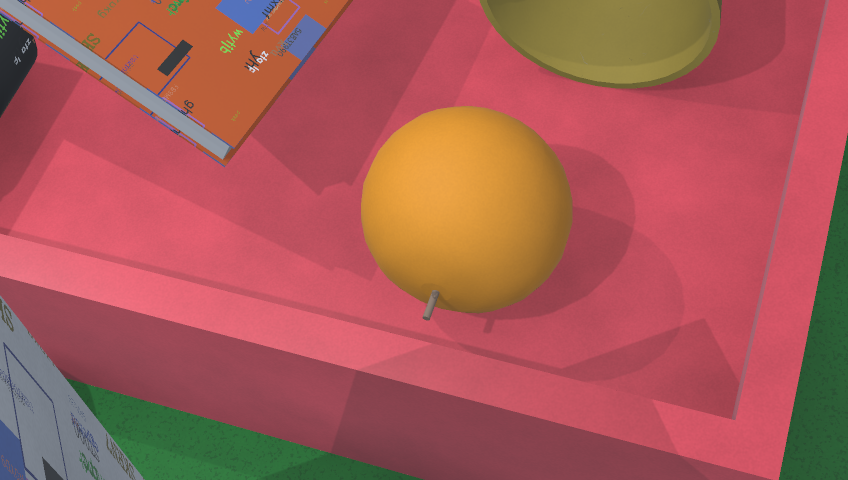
The estimated depth of the spot at (460, 478) from the camera is 40.0 centimeters.
The estimated depth of the spot at (399, 324) from the camera is 44.1 centimeters.
The estimated depth of the spot at (245, 183) from the camera is 48.0 centimeters.
The estimated depth of the spot at (204, 189) from the camera is 48.1 centimeters.
The estimated depth of the spot at (246, 457) from the camera is 42.3 centimeters.
The estimated depth of the spot at (263, 325) from the camera is 36.3 centimeters.
